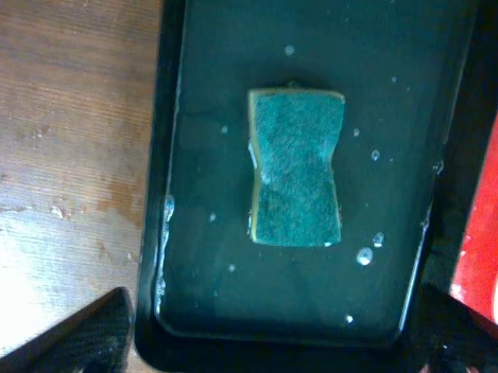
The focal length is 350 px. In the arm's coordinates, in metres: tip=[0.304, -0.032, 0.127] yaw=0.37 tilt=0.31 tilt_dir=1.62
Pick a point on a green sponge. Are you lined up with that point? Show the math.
Green sponge: at (294, 114)
Spot straight below the gripper: (255, 207)
Error right in the image ~ 0.022 m
Error up in the image ~ 0.055 m
Image right, in the arm's axes = (cos(yaw), sin(yaw)) = (cos(0.37), sin(0.37)) = (0.932, 0.362)
Image up, in the arm's axes = (-sin(yaw), cos(yaw)) = (-0.362, 0.932)
Move = error right * image right + error up * image up = 0.022 * (0.932, 0.362) + 0.055 * (-0.362, 0.932) = (0.001, 0.059) m
Goal = tip + move = (0.304, -0.032) + (0.001, 0.059) = (0.305, 0.027) m
Distance to move = sqrt(0.001**2 + 0.059**2) = 0.059 m
Lined up (within 0.02 m)? 0.059 >= 0.02, so no
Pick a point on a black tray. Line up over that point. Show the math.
Black tray: at (230, 319)
Spot straight below the gripper: (255, 207)
Error right in the image ~ -0.015 m
Error up in the image ~ -0.086 m
Image right, in the arm's axes = (cos(yaw), sin(yaw)) = (cos(0.37), sin(0.37)) = (0.932, 0.362)
Image up, in the arm's axes = (-sin(yaw), cos(yaw)) = (-0.362, 0.932)
Move = error right * image right + error up * image up = -0.015 * (0.932, 0.362) + (-0.086) * (-0.362, 0.932) = (0.017, -0.086) m
Goal = tip + move = (0.304, -0.032) + (0.017, -0.086) = (0.321, -0.118) m
Distance to move = sqrt(0.017**2 + (-0.086)**2) = 0.088 m
Already lined up (within 0.02 m)? 0.088 >= 0.02, so no
